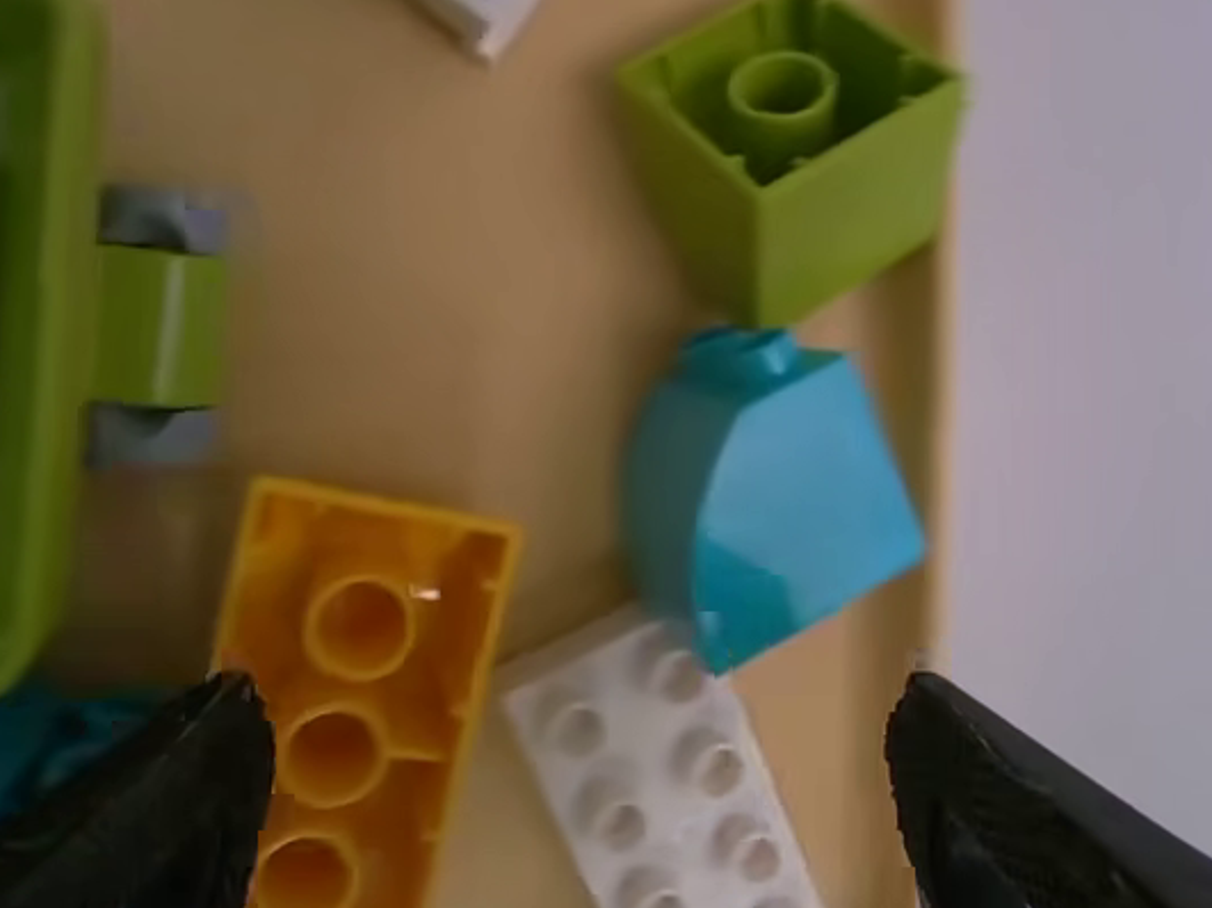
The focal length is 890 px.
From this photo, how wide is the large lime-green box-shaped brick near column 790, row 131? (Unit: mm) 42 mm
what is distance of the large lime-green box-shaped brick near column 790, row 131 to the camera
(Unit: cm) 11.2 cm
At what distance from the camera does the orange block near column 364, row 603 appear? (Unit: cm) 10.9 cm
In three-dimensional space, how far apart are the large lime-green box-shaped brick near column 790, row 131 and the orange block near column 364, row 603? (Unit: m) 0.079 m
